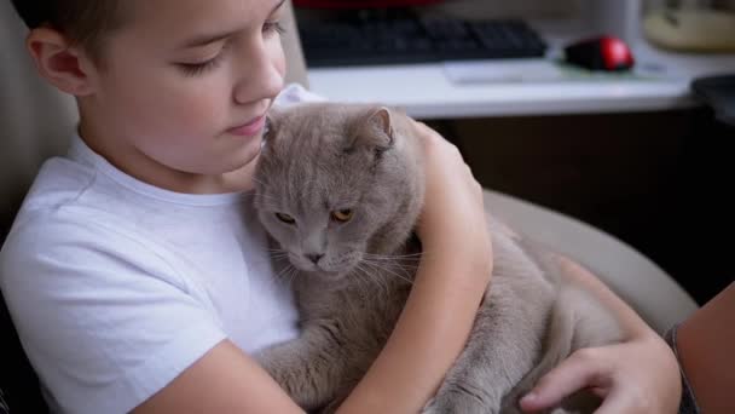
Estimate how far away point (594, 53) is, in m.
1.449
